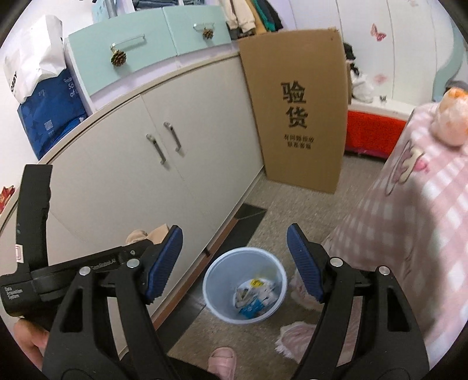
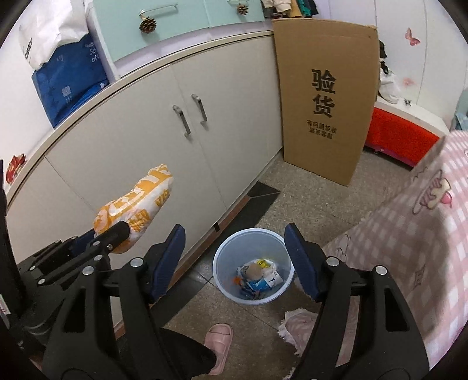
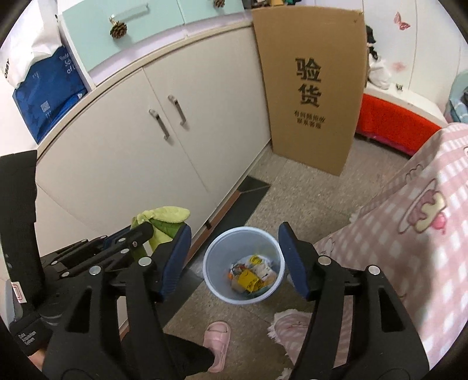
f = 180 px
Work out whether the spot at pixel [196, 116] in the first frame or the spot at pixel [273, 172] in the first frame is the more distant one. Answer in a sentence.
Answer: When the spot at pixel [196, 116] in the first frame and the spot at pixel [273, 172] in the first frame are compared by camera distance, the farther is the spot at pixel [273, 172] in the first frame.
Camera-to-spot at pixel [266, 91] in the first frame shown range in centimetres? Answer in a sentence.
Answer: The depth of the spot at pixel [266, 91] in the first frame shown is 73 cm.
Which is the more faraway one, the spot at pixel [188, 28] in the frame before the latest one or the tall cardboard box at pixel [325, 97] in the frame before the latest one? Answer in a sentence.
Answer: Of the spot at pixel [188, 28] in the frame before the latest one and the tall cardboard box at pixel [325, 97] in the frame before the latest one, the camera is farther from the tall cardboard box at pixel [325, 97] in the frame before the latest one.
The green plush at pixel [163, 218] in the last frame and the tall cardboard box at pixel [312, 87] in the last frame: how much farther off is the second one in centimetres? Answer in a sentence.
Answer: The additional distance from the camera to the tall cardboard box at pixel [312, 87] in the last frame, beyond the green plush at pixel [163, 218] in the last frame, is 43 cm.
